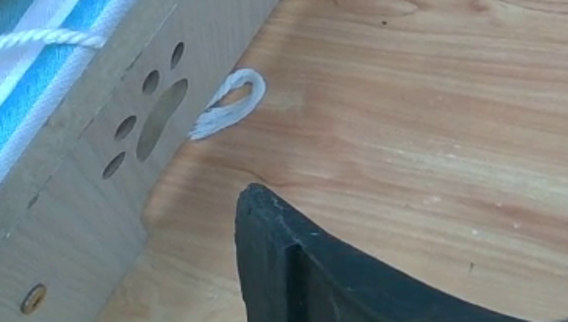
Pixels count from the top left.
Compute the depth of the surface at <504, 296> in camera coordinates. roughly 34.0 cm
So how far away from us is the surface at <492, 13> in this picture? roughly 38.7 cm
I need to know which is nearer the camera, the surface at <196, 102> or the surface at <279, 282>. the surface at <279, 282>
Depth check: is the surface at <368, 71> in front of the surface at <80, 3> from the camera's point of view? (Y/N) N
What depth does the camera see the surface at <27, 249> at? roughly 20.4 cm
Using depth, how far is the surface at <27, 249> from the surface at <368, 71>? roughly 22.3 cm
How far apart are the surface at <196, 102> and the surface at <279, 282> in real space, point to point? roughly 19.1 cm
